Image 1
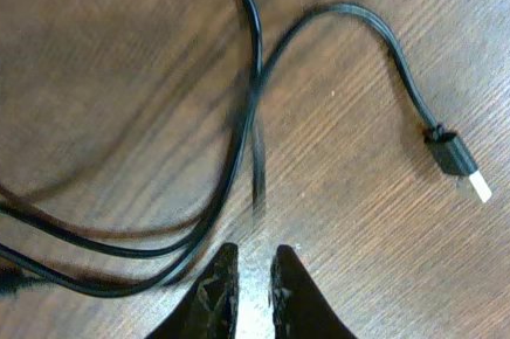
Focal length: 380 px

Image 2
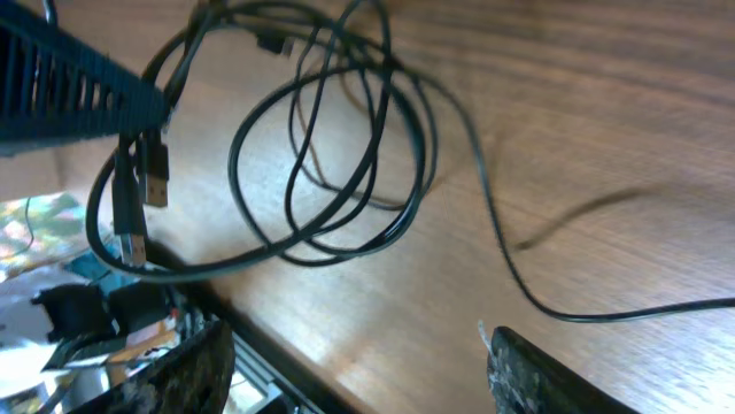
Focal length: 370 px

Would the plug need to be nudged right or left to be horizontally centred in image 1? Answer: left
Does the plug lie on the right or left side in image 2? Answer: left
